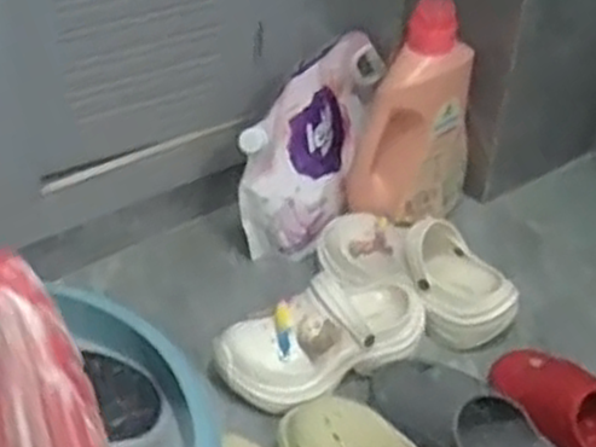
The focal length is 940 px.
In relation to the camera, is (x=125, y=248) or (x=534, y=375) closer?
(x=534, y=375)

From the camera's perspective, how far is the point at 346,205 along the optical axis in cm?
129.4

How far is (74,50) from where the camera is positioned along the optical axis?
3.410 feet

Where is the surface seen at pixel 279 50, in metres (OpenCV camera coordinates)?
(-0.024, -0.232, 1.254)

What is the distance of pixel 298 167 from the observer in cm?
124.2

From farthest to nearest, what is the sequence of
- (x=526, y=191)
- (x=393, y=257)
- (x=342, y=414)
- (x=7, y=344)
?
1. (x=526, y=191)
2. (x=393, y=257)
3. (x=342, y=414)
4. (x=7, y=344)

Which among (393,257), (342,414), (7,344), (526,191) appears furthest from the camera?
(526,191)

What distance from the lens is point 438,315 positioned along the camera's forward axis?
1151 millimetres

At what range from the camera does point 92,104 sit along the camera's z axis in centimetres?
108.5

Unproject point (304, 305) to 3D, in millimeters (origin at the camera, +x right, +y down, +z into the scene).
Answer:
(7, 94, 1078)

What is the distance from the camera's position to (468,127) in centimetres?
133.4

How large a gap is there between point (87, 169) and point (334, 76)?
0.34 meters

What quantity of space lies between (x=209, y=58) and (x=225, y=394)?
1.370 ft

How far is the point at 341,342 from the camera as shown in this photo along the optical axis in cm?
106.5

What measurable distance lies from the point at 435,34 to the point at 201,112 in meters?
0.32

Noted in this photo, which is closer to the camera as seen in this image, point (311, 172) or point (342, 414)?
point (342, 414)

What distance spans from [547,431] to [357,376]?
0.731 feet

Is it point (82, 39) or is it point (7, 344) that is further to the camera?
point (82, 39)

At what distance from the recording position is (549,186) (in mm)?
1381

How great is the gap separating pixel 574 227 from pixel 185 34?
0.59 m

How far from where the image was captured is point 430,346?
3.857 ft

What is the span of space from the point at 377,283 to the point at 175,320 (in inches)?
10.09

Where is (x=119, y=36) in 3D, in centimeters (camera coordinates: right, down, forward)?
(-20.7, -21.6, 107.7)
